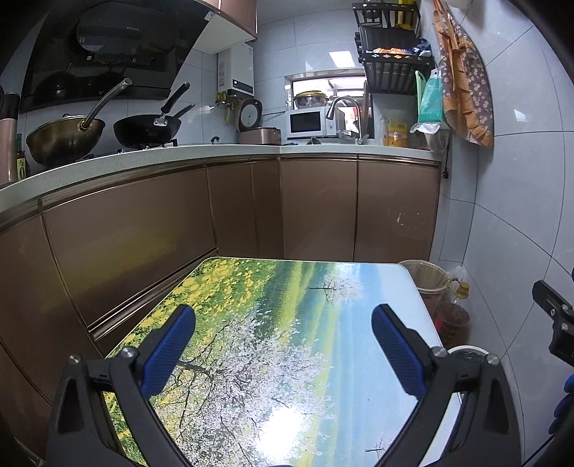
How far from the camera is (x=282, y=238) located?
1.407 m

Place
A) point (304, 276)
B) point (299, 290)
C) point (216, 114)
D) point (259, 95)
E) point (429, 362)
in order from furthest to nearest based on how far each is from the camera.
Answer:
point (259, 95), point (216, 114), point (304, 276), point (299, 290), point (429, 362)

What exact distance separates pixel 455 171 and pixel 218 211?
1031 millimetres

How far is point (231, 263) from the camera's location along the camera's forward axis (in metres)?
0.628

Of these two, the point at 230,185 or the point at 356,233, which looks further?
the point at 356,233

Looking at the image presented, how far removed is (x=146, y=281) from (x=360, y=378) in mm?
591

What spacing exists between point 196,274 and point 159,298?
157mm

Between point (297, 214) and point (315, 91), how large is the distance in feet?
3.602

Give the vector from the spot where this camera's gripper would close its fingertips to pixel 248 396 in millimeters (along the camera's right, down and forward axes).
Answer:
(-49, 176, 115)

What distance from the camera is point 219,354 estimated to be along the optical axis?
12.54 inches

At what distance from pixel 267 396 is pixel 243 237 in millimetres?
807

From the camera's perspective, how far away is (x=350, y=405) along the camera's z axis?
0.221 meters

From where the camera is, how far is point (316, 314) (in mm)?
408

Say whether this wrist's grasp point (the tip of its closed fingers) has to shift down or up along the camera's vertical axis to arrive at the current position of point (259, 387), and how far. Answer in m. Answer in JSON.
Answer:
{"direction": "down", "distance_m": 0.170}

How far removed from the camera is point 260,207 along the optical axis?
1114mm

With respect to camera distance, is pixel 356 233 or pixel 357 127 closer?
pixel 356 233

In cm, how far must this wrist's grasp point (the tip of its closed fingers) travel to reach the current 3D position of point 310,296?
34.7

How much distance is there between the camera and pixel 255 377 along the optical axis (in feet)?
0.909

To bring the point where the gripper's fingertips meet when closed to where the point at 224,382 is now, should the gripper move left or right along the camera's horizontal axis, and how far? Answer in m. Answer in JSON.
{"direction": "left", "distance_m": 0.087}

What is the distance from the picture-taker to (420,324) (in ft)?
1.112

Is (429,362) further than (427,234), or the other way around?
(427,234)

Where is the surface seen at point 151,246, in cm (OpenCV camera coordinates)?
(-38.3, 1.4, 55.4)

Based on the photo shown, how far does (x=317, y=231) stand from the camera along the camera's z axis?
1300 millimetres

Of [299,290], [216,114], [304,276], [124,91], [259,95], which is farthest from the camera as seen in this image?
[259,95]

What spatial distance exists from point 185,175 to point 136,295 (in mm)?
400

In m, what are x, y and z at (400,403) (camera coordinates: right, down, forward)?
(0.155, 0.216, 0.204)

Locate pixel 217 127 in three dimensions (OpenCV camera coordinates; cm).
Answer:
(-50.8, -87.4, 147.8)
